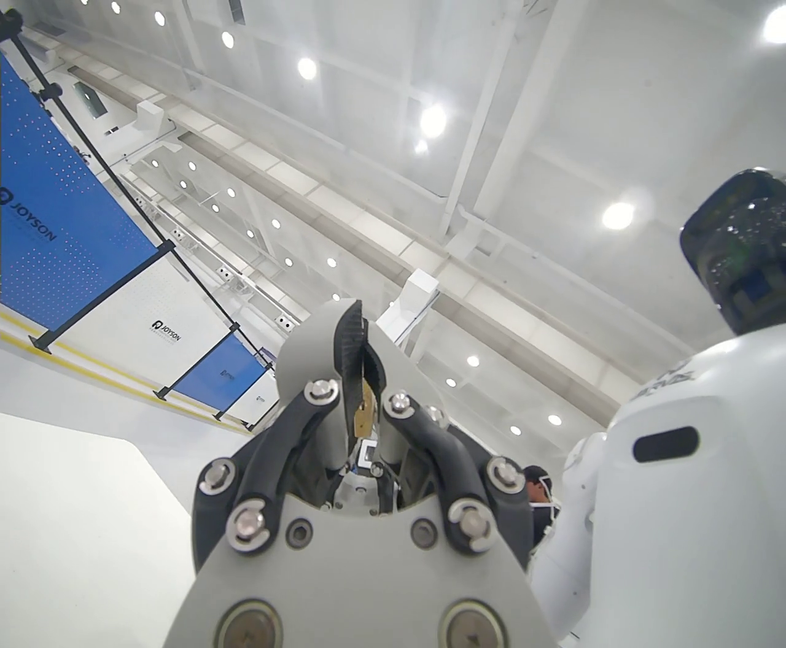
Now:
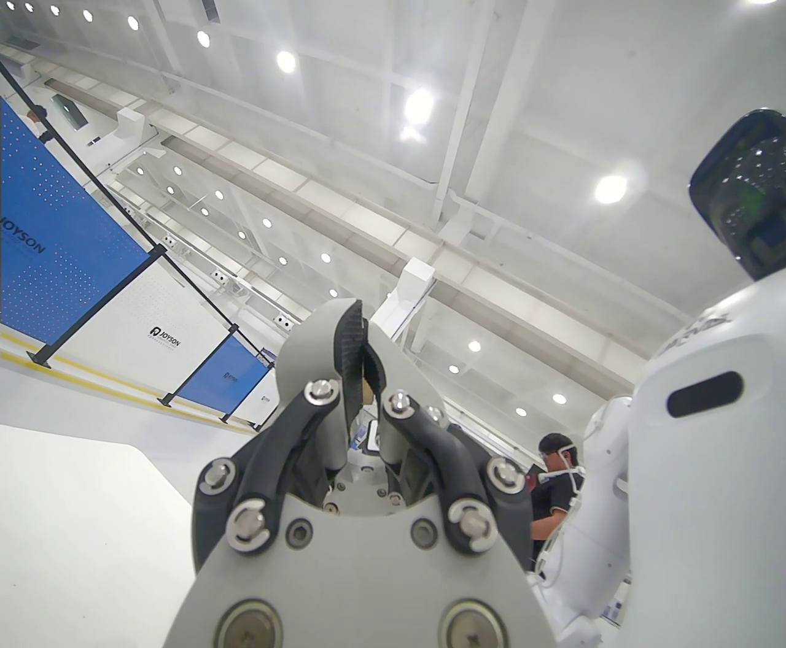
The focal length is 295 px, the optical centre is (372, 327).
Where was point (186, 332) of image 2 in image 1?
[188, 327]
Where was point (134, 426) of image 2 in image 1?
[129, 417]
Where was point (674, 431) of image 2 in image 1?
[638, 475]
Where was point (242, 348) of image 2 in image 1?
[241, 346]
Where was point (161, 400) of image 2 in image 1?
[157, 393]
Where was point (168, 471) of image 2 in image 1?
[159, 466]
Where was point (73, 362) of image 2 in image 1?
[74, 349]
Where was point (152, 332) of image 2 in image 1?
[154, 326]
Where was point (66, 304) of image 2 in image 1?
[72, 291]
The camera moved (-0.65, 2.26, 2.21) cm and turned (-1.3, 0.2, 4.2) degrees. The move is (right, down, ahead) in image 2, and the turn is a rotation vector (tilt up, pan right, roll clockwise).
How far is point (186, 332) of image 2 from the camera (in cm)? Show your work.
Same point in image 1: (188, 327)
Lens distortion: small
Without the rotation = (188, 327) rotated by (1.3, -0.2, -4.2) degrees = (187, 334)
Parallax in y = 334 − 332 = 2 px, too small to triangulate
Depth by eye ≈ 294.7 cm
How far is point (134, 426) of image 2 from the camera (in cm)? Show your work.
Same point in image 1: (129, 417)
Lens distortion: too large to triangulate
Depth by eye ≈ 217.1 cm
